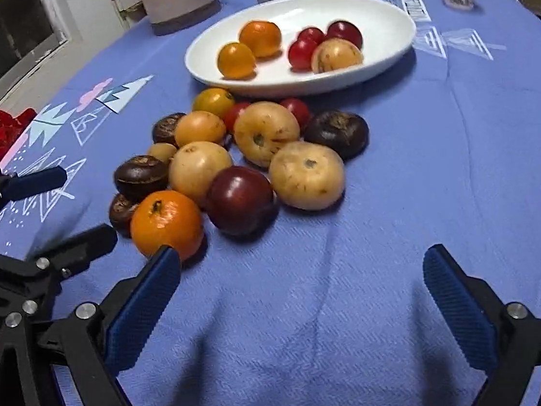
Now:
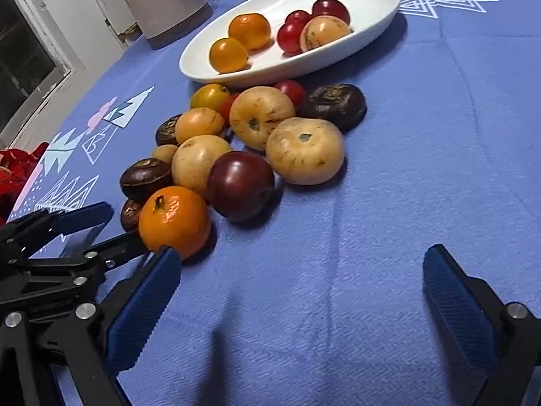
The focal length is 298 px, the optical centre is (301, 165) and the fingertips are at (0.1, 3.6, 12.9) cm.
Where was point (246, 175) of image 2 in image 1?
[248, 193]
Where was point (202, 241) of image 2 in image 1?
[194, 250]
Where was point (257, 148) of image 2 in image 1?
[258, 164]
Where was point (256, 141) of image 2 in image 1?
[257, 156]
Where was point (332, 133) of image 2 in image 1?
[337, 164]
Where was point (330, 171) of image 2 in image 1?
[329, 200]
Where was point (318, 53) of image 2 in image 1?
[330, 77]
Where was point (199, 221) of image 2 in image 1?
[193, 229]
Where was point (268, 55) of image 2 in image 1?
[275, 67]
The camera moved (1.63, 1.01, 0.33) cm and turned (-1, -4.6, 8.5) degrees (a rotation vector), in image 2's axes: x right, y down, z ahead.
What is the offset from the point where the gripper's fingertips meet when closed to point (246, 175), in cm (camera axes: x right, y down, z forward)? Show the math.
Same point in image 1: (248, 193)
Lens distortion: small
Corrected for the turn = (248, 193) rotated by (1, 4.6, -8.5) degrees = (277, 193)
Disparity in x = 277 - 246 = 31 px
Pixels from centre = 277 - 301 = -24 px
Depth = (focal length * move right - pixels from centre * move ahead) / disparity = (298 * 1.63 - (-24) * 0.33) / 31 = (485.74 - (-7.92)) / 31 = 493.66 / 31 = 15.9 cm
Right of the camera = (x - centre x) * depth / focal length = (246 - 301) * 15.9 / 298 = -2.9 cm
Down from the camera = (y - centre y) * depth / focal length = (175 - 165) * 15.9 / 298 = 0.5 cm
From the fingertips = (right, down, depth) - fingertips = (-2.9, 0.5, 15.9) - (0.1, 3.6, 12.9) = (-3.0, -3.1, 3.0) cm
Between the fingers? no
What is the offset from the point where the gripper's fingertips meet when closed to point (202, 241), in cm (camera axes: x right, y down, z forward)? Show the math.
Same point in image 1: (194, 250)
Lens distortion: small
Corrected for the turn = (194, 250) rotated by (1, 4.6, -8.5) degrees = (234, 255)
Disparity in x = 234 - 202 = 32 px
Pixels from centre = 234 - 301 = -67 px
Depth = (focal length * move right - pixels from centre * move ahead) / disparity = (298 * 1.63 - (-67) * 0.33) / 32 = (485.74 - (-22.11)) / 32 = 507.85 / 32 = 15.9 cm
Right of the camera: about -5.6 cm
Down from the camera: about 4.3 cm
From the fingertips = (right, down, depth) - fingertips = (-5.6, 4.3, 15.9) - (0.1, 3.6, 12.9) = (-5.7, 0.7, 3.0) cm
Between the fingers? no
